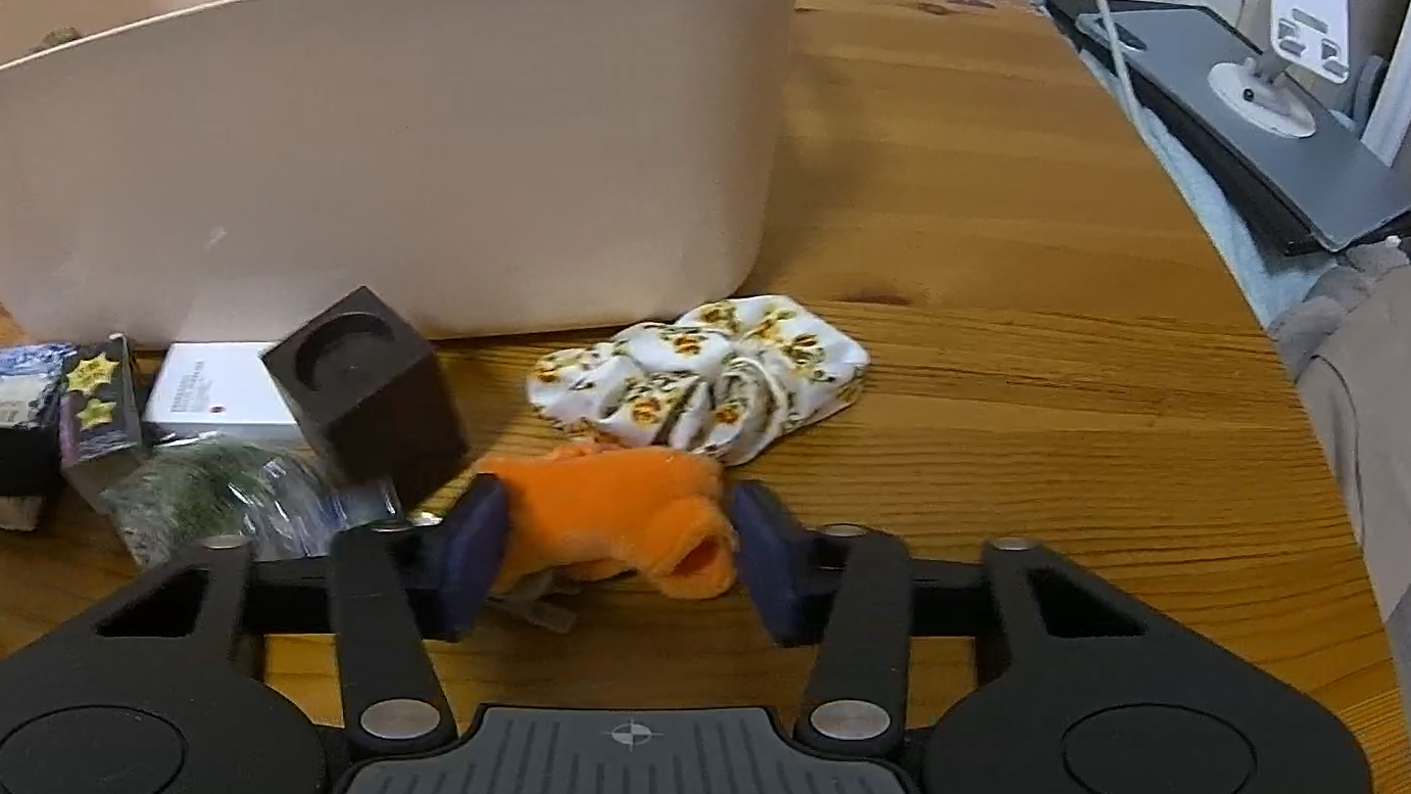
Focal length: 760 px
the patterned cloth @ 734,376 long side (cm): 7.9
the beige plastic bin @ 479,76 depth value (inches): 5.9
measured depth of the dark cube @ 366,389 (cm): 15.4
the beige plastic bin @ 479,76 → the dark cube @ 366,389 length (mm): 70
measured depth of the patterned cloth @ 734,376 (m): 0.181
